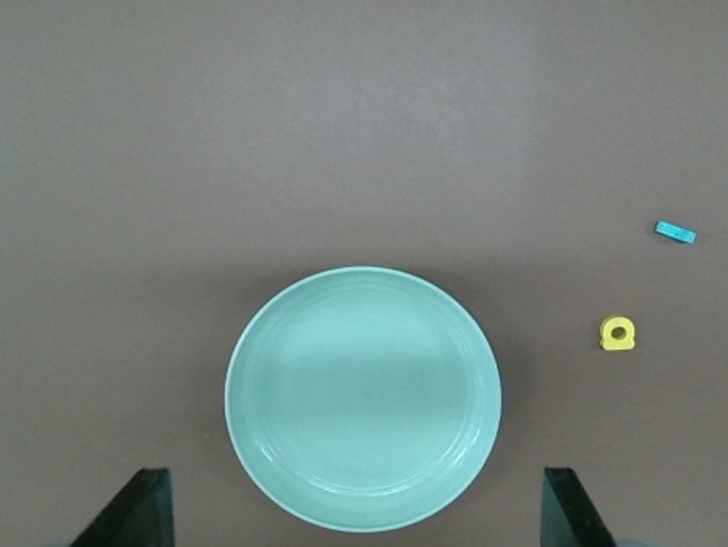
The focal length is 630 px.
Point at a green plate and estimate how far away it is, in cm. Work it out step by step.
Position in the image: (363, 392)
Opposite edges: (225, 399), (500, 399)
Size in the image = 500 - 225 = 275 px
Real size ≈ 19.6 cm
Distance from the camera = focal length * real size / size in the image = 630 * 19.6 / 275 = 44.9 cm
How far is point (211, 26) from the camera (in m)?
0.442
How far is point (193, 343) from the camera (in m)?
0.467
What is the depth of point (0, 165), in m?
0.450
